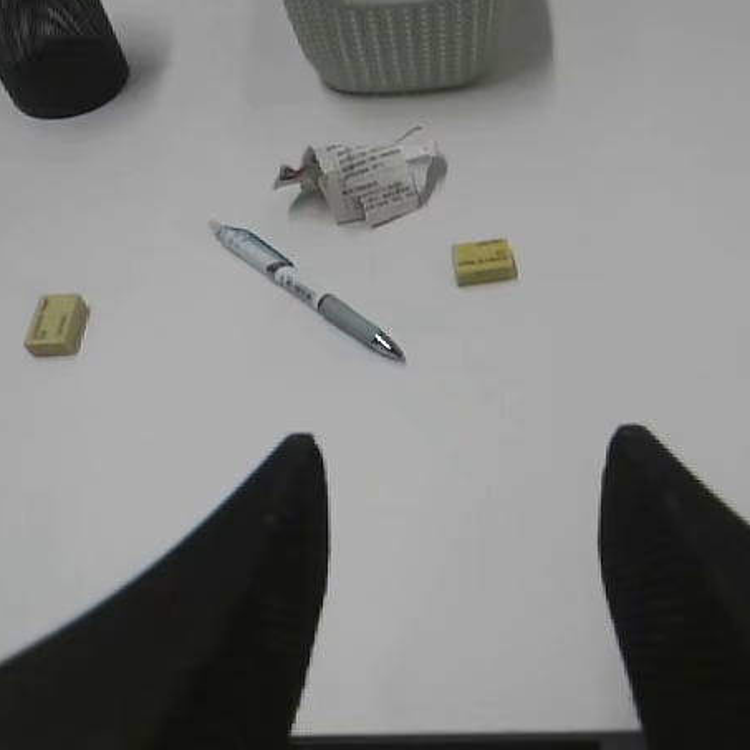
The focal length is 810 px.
If you widened the canvas to add room next to the eraser at (480,262) on the side away from the pen at (264,257), which edge would you extend, left or right? Answer: Right
Along the camera's left-right direction, which way would the pen at (264,257) have to move to get farther from the eraser at (480,262): right or left? Answer: Left
